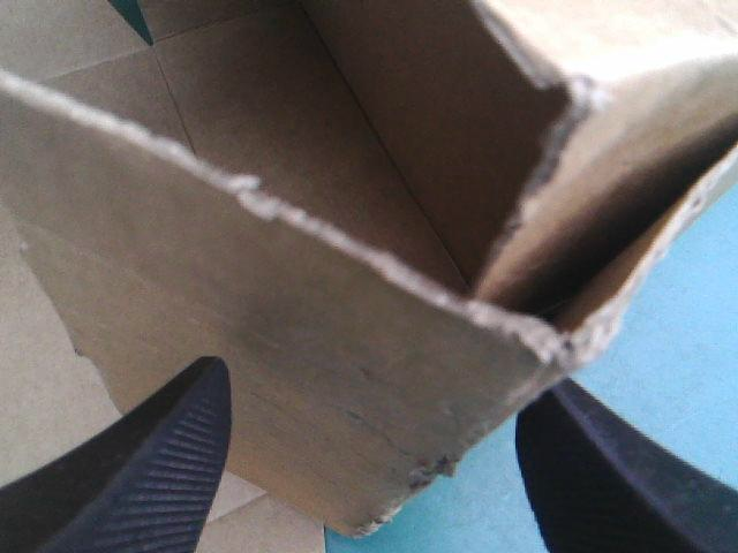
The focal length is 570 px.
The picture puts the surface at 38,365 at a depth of 10.3 inches.
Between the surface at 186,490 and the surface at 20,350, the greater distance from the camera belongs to the surface at 20,350.
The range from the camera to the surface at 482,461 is 9.5 inches.
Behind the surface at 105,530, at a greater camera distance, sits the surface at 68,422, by 7.2 inches.
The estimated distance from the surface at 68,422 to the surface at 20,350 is 1.7 inches.
